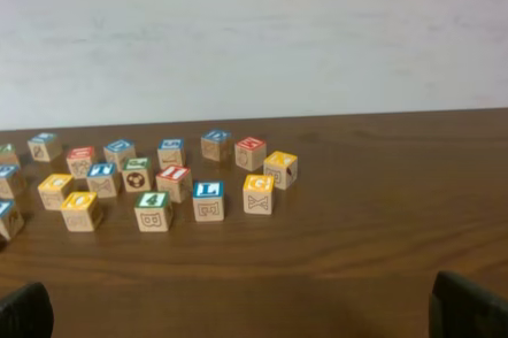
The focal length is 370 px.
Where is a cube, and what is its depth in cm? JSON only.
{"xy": [153, 210], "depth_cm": 37.2}
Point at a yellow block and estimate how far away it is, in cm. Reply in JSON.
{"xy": [258, 183], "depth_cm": 39.6}
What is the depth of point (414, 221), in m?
0.377
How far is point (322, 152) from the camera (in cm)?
51.4
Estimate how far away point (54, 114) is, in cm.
62.7
